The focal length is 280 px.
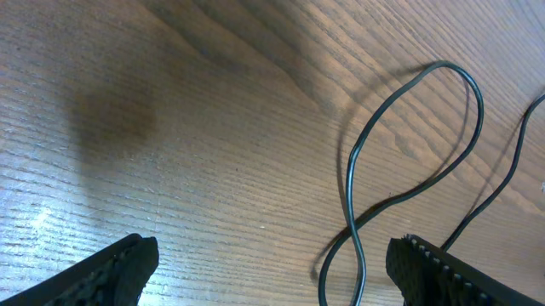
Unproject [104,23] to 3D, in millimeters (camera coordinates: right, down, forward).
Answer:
(-78, -60, 126)

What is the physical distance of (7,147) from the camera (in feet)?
0.377

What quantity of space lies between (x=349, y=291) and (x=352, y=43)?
0.192 meters

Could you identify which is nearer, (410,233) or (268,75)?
(268,75)

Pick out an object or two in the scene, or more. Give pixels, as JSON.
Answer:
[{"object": "cable", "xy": [409, 127]}]

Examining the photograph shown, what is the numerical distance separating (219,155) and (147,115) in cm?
4.3

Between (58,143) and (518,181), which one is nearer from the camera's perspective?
(58,143)

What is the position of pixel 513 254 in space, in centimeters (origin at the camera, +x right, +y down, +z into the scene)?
(31.2, 13.3, 35.9)

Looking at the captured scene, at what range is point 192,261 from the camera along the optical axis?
15.8cm

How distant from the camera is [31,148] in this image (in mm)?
119

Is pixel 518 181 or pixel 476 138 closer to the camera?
pixel 476 138

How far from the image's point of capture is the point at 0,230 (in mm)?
117

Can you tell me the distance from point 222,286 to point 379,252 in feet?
0.449

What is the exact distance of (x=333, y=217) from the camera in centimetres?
20.5

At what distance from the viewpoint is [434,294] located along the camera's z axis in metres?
0.077

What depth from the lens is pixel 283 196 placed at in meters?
0.182

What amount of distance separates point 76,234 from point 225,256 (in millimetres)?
78

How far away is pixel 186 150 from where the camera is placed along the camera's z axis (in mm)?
150
